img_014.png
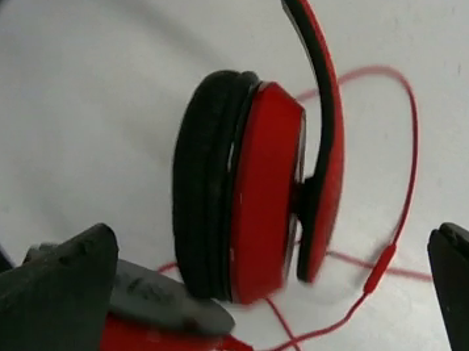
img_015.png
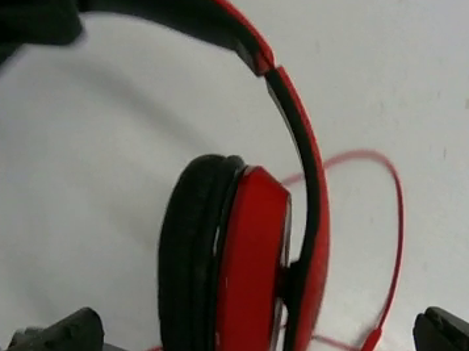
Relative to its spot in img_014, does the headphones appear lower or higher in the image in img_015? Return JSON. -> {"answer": "lower"}
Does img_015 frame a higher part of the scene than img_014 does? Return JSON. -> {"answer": "yes"}
